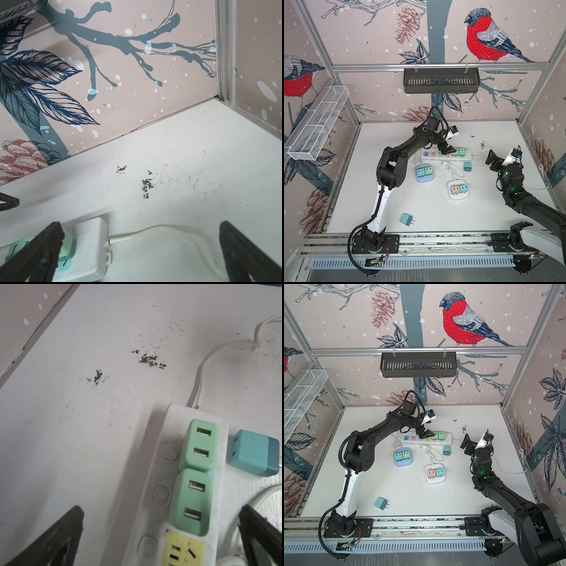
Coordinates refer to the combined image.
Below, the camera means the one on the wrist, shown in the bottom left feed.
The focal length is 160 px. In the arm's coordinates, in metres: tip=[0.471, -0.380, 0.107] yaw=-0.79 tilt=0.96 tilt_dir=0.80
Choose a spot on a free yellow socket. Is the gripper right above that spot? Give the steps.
Free yellow socket: pixel (182, 550)
Spot straight below the gripper: (161, 512)
Gap right in the image: about 0.018 m
Gap up in the image: about -0.027 m
Image right, in the arm's axes = (cos(yaw), sin(yaw)) = (cos(-0.79), sin(-0.79)) = (0.704, -0.710)
Image up, in the arm's axes = (-sin(yaw), cos(yaw)) = (0.710, 0.704)
Move = gap right * image right + gap up * image up = 0.018 * (0.704, -0.710) + (-0.027) * (0.710, 0.704) = (-0.006, -0.032) m
New position = tip + move = (0.471, -0.380) + (-0.006, -0.032) = (0.465, -0.412) m
Distance to move = sqrt((-0.006)^2 + (-0.032)^2) = 0.033 m
Lined up (within 0.02 m)? 0.033 >= 0.02, so no
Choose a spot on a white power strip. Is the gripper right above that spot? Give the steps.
White power strip: pixel (157, 469)
Spot straight below the gripper: (161, 512)
Gap right in the image: about -0.004 m
Gap up in the image: about 0.037 m
Image right, in the arm's axes = (cos(yaw), sin(yaw)) = (cos(-0.79), sin(-0.79)) = (0.704, -0.710)
Image up, in the arm's axes = (-sin(yaw), cos(yaw)) = (0.710, 0.704)
Move = gap right * image right + gap up * image up = -0.004 * (0.704, -0.710) + 0.037 * (0.710, 0.704) = (0.023, 0.029) m
New position = tip + move = (0.471, -0.380) + (0.023, 0.029) = (0.494, -0.351) m
Distance to move = sqrt(0.023^2 + 0.029^2) = 0.037 m
Lined up (within 0.02 m)? 0.037 >= 0.02, so no
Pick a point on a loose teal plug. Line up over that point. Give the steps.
Loose teal plug: pixel (253, 455)
Spot straight below the gripper: (161, 512)
Gap right in the image: about 0.105 m
Gap up in the image: about 0.054 m
Image right, in the arm's axes = (cos(yaw), sin(yaw)) = (cos(-0.79), sin(-0.79)) = (0.704, -0.710)
Image up, in the arm's axes = (-sin(yaw), cos(yaw)) = (0.710, 0.704)
Move = gap right * image right + gap up * image up = 0.105 * (0.704, -0.710) + 0.054 * (0.710, 0.704) = (0.112, -0.037) m
New position = tip + move = (0.471, -0.380) + (0.112, -0.037) = (0.583, -0.417) m
Distance to move = sqrt(0.112^2 + (-0.037)^2) = 0.118 m
Lined up to begin with (within 0.02 m)? 0.118 >= 0.02, so no
